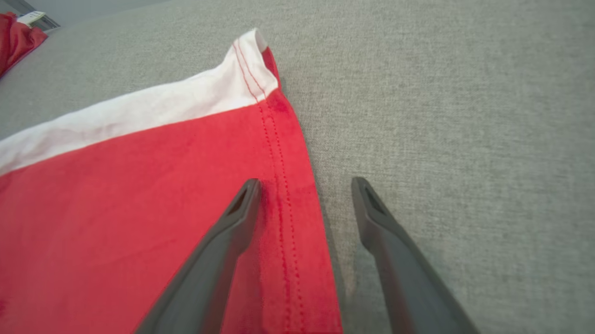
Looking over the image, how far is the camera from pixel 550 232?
0.086m

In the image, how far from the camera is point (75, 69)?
0.703ft

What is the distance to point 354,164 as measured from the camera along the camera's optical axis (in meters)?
0.112

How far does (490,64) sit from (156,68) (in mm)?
224

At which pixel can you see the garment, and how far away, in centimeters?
(140, 185), 12.8 centimeters

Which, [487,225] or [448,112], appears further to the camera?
[448,112]

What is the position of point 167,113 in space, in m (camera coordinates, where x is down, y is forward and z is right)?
(-0.033, 0.141, -0.080)

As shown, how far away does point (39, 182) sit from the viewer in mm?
146

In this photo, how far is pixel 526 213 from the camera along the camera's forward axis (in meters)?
0.090

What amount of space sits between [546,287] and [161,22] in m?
0.321

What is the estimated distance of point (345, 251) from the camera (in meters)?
0.100

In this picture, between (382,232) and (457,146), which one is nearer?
(382,232)

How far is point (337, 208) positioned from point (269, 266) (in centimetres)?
4.0

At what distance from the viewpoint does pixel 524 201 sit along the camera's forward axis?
91 millimetres

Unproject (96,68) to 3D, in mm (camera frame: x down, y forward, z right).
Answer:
(-90, 203, -183)

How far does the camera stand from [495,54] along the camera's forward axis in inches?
4.73

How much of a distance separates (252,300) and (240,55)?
0.118 metres

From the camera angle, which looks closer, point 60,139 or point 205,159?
point 205,159
